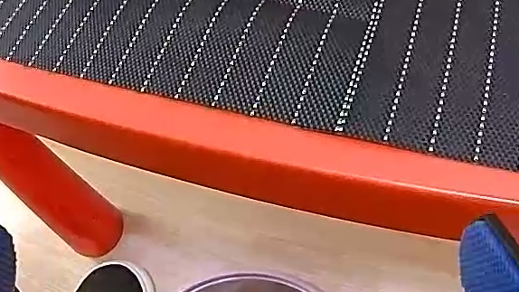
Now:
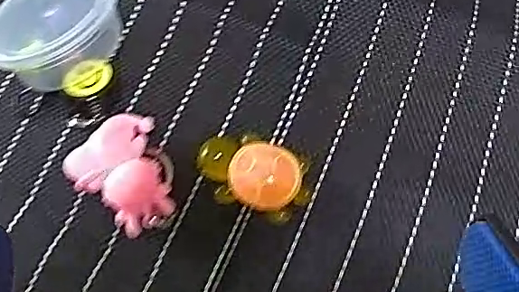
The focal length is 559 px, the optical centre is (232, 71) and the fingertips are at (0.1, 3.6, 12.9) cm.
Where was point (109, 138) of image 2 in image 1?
out of view
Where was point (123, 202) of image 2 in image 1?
out of view
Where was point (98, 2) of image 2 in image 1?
out of view
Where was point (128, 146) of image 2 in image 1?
out of view
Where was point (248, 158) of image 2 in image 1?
out of view
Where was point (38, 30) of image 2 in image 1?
out of view
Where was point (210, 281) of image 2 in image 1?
[375, 7]
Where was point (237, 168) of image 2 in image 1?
out of view
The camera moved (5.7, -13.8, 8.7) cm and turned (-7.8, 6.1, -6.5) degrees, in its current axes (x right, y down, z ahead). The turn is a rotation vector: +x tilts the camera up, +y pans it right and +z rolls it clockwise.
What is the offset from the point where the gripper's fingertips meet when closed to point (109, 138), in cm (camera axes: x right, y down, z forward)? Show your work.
In image 1: out of view, so can't triangulate
Estimated depth: about 20.3 cm
Right of the camera = (x - centre x) * depth / focal length = (109 - 232) * 20.3 / 559 = -4.5 cm
Down from the camera = (y - centre y) * depth / focal length = (138 - 71) * 20.3 / 559 = 2.4 cm
Offset = (right, down, depth) - fingertips = (-4.5, 2.4, 20.3) - (0.1, 3.6, 12.9) = (-4.6, -1.2, 7.4) cm
Would the fingertips close on that exact spot? no
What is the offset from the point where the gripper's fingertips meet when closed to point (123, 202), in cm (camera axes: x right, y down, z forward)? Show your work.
In image 1: out of view, so can't triangulate
Estimated depth: about 19.3 cm
Right of the camera: about -3.9 cm
Down from the camera: about 4.7 cm
Offset = (right, down, depth) - fingertips = (-3.9, 4.7, 19.3) - (0.1, 3.6, 12.9) = (-4.0, 1.1, 6.4) cm
Would the fingertips close on that exact spot? no
